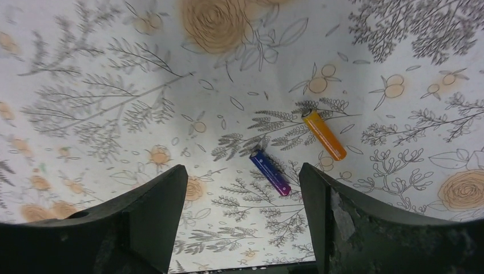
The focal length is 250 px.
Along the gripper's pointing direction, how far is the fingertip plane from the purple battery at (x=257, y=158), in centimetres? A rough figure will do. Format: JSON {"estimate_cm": 3}
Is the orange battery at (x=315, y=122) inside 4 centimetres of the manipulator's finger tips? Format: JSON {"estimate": false}
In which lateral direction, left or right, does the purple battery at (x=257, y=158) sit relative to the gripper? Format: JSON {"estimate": "right"}
